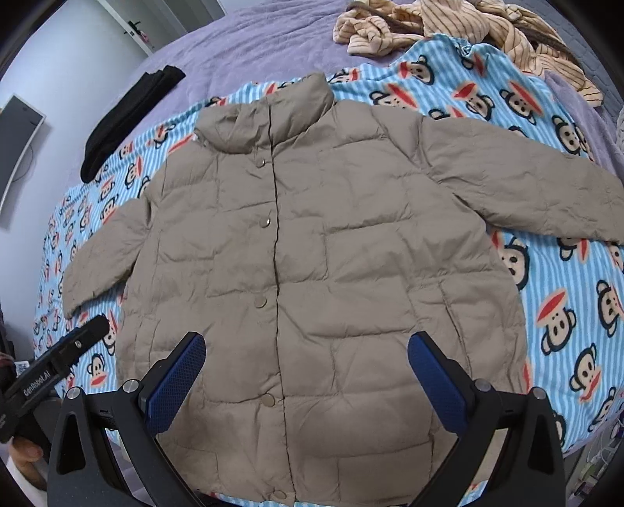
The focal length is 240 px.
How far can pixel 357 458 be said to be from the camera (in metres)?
0.178

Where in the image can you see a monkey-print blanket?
(553,319)

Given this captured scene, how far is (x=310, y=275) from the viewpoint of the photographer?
25.4 cm

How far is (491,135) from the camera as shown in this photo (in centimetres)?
21.8

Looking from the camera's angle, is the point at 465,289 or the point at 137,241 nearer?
the point at 465,289

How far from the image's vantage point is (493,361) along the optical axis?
17.8cm

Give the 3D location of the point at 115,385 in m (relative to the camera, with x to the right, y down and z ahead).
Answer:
(-0.354, 0.220, 0.301)

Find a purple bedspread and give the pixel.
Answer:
(272, 42)

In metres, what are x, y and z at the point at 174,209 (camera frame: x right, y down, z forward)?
(-0.201, -0.088, 0.322)

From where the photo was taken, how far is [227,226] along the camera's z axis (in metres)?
0.295

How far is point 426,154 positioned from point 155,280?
397mm

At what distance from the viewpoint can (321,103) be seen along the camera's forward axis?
29.1 cm

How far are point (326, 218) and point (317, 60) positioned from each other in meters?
0.441

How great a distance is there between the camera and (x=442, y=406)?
2.78 inches

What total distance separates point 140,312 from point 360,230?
0.322 m

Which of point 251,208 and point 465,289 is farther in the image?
point 251,208

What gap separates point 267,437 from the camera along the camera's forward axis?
198mm

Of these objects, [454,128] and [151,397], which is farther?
[454,128]

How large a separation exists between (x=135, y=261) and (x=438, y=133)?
484 mm
